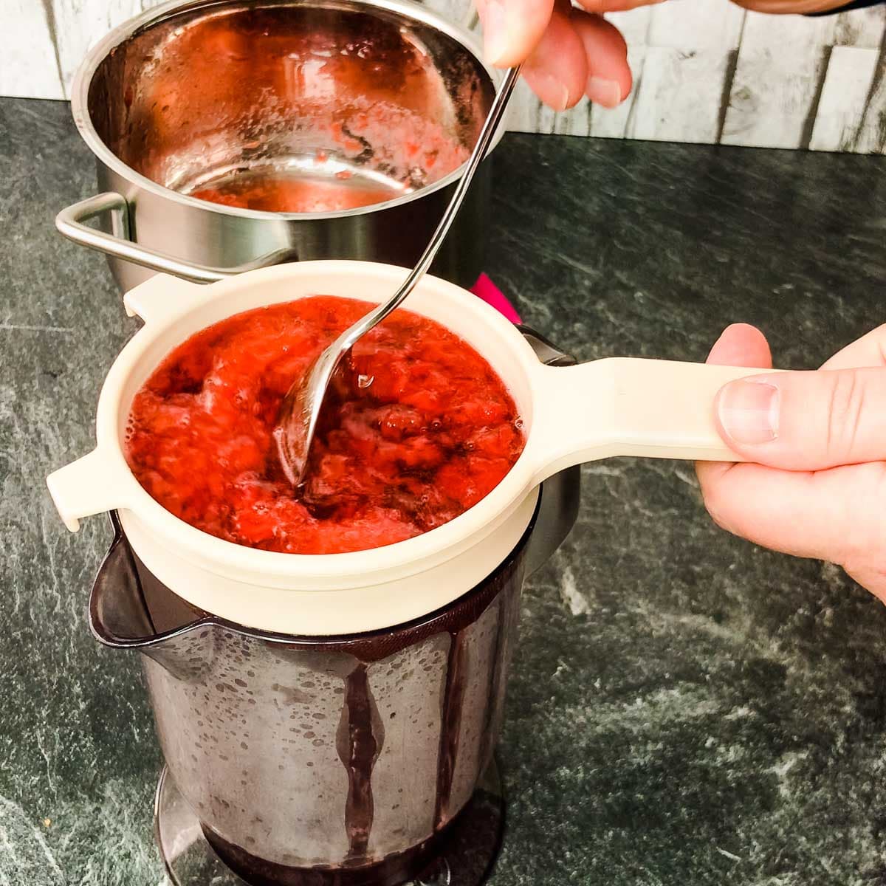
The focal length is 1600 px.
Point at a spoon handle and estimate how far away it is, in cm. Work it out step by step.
Position in the image: (447, 214)
Opposite edges: (346, 347), (519, 66)
Span in the image = sqrt((519 - 346)^2 + (347 - 66)^2) = 330 px
Real span: about 9.7 cm
Distance = focal length * real span / span in the image = 1600 * 9.7 / 330 = 47.0 cm
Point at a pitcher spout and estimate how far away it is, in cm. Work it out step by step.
Position in the image: (134, 602)
Opposite edges: (111, 511), (162, 642)
Span in the image = sqrt((162 - 111)^2 + (642 - 511)^2) = 141 px
Real span: about 4.0 cm
Distance = focal length * real span / span in the image = 1600 * 4.0 / 141 = 45.4 cm
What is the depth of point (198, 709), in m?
0.472
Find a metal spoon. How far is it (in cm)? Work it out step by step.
Position in the image: (327, 360)
Opposite edges: (280, 464), (518, 66)
Span in the image = sqrt((518 - 280)^2 + (464 - 66)^2) = 464 px
Real span: about 13.3 cm
Distance = focal length * real span / span in the image = 1600 * 13.3 / 464 = 45.9 cm
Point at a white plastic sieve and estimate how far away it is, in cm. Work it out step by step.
Position in the image: (435, 554)
Opposite edges: (52, 495), (749, 373)
Span in the image = sqrt((749 - 52)^2 + (495 - 373)^2) = 708 px
Real span: about 19.2 cm
Distance = focal length * real span / span in the image = 1600 * 19.2 / 708 = 43.4 cm
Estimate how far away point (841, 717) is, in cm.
60.0
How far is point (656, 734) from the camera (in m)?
0.593
